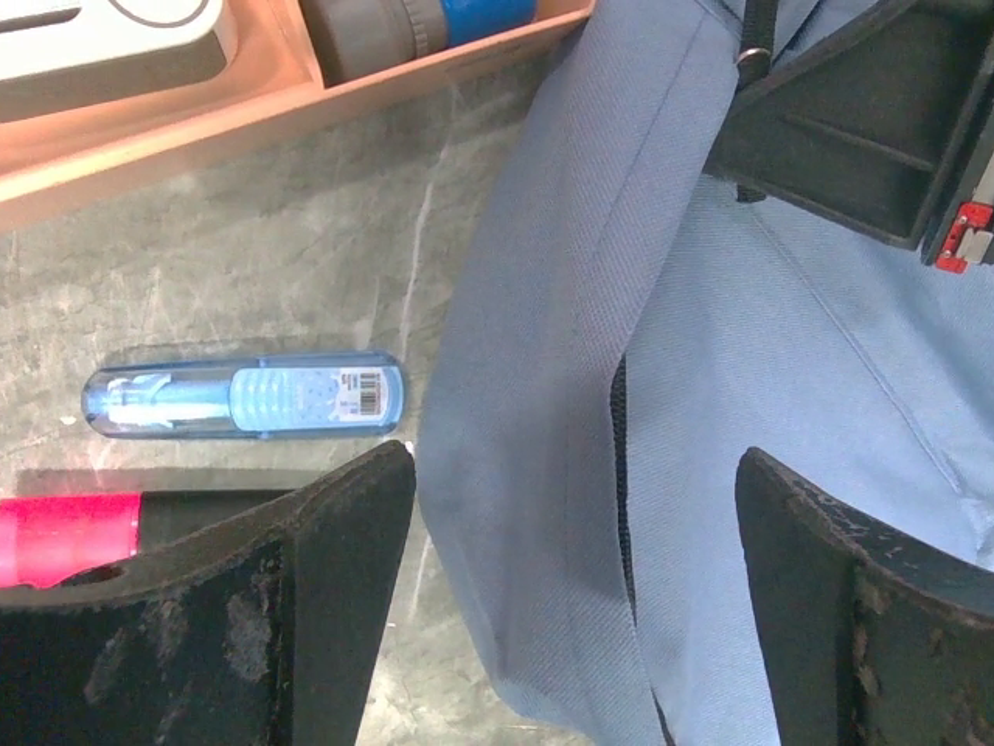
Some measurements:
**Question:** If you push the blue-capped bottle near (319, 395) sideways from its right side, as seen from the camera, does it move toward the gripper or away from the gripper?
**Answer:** Away from the gripper

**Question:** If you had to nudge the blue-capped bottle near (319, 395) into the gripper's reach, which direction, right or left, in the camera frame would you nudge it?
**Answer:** Right

